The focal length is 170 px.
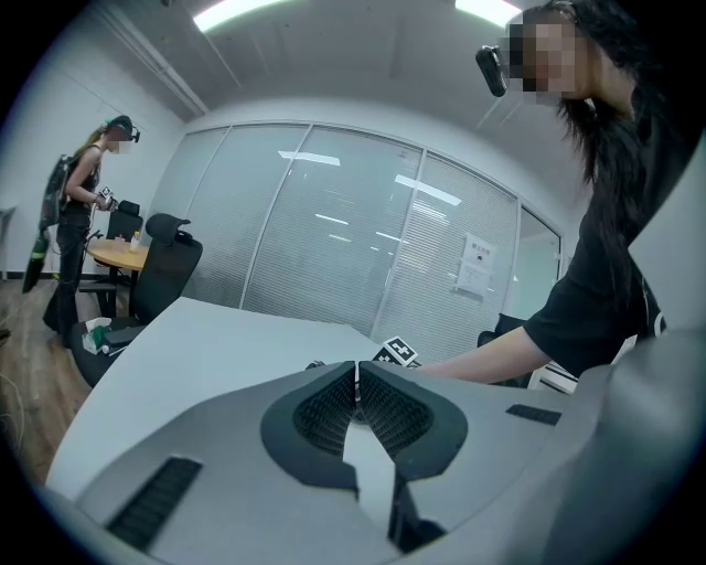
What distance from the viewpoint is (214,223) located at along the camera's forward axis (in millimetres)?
1194

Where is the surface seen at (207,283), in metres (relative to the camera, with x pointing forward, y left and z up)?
(1.196, 1.295, -0.019)

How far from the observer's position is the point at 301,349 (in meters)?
0.57

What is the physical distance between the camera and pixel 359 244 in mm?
1183

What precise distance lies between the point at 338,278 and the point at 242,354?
2.760ft

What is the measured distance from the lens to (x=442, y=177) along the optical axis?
46.05 inches

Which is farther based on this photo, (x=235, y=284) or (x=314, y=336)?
(x=235, y=284)

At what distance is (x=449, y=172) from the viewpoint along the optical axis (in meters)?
1.17

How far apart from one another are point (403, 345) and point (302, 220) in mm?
1157

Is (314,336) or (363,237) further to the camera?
(363,237)

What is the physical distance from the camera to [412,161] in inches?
46.32

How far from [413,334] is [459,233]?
875 millimetres

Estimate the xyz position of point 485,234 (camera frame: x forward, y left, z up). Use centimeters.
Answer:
(116.2, -110.9, 39.2)

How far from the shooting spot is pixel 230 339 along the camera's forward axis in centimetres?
44.4

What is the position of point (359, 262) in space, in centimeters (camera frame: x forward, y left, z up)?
(118.3, -3.5, 13.5)

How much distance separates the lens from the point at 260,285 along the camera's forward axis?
1.20 m

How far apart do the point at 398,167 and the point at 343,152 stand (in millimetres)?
472

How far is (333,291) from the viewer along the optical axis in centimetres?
118.5

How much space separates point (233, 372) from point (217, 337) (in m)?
0.18

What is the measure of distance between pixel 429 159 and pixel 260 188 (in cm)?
146.0

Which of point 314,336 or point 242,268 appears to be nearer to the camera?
point 314,336
